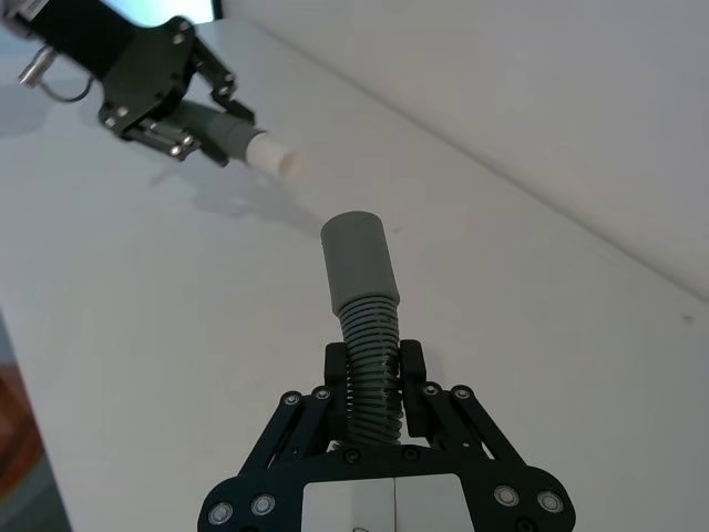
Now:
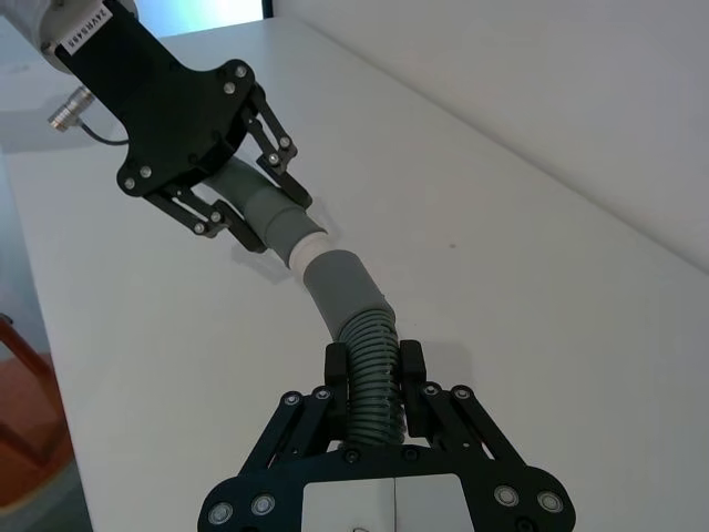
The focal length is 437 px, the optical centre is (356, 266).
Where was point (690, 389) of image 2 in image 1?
[587, 346]
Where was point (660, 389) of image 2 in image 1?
[563, 349]
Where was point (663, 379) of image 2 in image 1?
[565, 340]
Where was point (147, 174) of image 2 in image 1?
moved
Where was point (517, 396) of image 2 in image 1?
[442, 367]
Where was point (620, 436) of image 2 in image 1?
[531, 392]
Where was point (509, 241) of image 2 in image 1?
[430, 232]
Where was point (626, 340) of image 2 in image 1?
[534, 310]
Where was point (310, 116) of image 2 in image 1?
hidden
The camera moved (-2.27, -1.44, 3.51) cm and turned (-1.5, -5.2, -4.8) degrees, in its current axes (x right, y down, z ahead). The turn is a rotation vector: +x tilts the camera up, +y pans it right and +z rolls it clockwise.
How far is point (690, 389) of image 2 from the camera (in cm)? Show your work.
In image 1: (587, 346)
Lens distortion: small
Without the rotation = (587, 346) rotated by (1.5, 5.2, 4.8) degrees = (631, 360)
Shift in x = 631 - 690 = -59 px
Pixels from centre = 631 - 356 = 275 px
Depth = (focal length * move right - pixels from centre * move ahead) / shift = (437 * (-2.27) - 275 * 3.51) / (-59) = (-991.99 - 965.25) / (-59) = -1957.24 / (-59) = 33.2 cm
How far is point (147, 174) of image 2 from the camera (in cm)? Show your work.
In image 1: it moved, so can't triangulate
Depth by eye: about 22.8 cm
